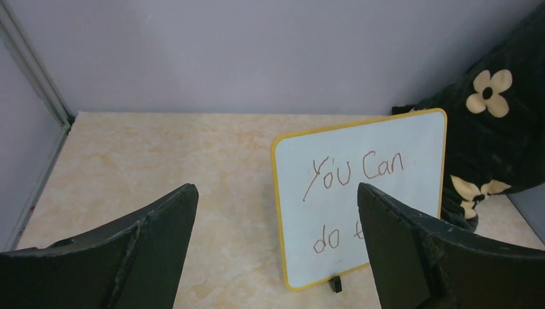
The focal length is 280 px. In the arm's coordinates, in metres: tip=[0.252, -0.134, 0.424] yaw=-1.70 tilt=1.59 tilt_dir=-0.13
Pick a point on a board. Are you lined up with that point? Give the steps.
Board: pixel (383, 151)
Going straight down, the gripper lands: below the image
Error right in the image ~ 0.215 m
Error up in the image ~ 0.238 m
Image right, in the arm's axes = (cos(yaw), sin(yaw)) = (cos(-1.70), sin(-1.70)) = (-0.129, -0.992)
Image up, in the arm's axes = (-sin(yaw), cos(yaw)) = (0.992, -0.129)
Move = error right * image right + error up * image up = 0.215 * (-0.129, -0.992) + 0.238 * (0.992, -0.129) = (0.208, -0.244) m
Target = tip + move = (0.252, -0.134) + (0.208, -0.244) = (0.460, -0.378) m
Length of the move = sqrt(0.208**2 + (-0.244)**2) = 0.321 m
Lined up (within 0.02 m)? 0.321 >= 0.02, so no
